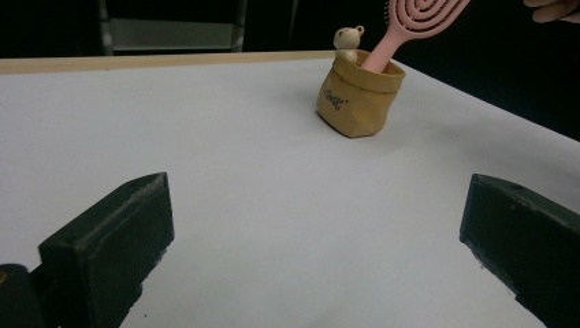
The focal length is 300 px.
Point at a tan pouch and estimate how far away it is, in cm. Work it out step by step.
Pixel: (357, 93)
Endpoints: (325, 80), (388, 108)
Size in the image = √((388 - 325)² + (108 - 80)²) = 69 px
Physical size ≈ 7.5 cm
Distance from the camera = focal length · physical size / size in the image = 300 · 7.5 / 69 = 32.6 cm
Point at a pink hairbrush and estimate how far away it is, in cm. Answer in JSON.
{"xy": [419, 17], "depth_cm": 31.1}
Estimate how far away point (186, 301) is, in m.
0.154
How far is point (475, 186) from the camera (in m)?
0.080
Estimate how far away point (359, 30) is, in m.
0.314
